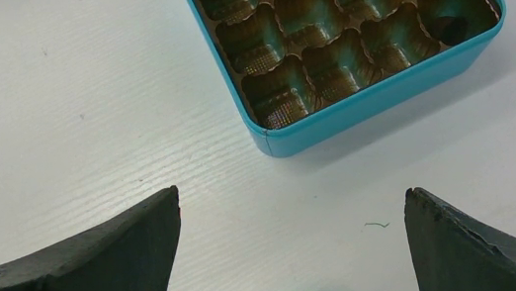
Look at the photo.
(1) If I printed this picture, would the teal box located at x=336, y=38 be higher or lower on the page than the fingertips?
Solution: higher
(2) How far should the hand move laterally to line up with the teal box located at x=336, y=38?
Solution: right 0.029 meters
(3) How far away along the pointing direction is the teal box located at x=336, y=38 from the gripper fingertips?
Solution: ~0.157 meters
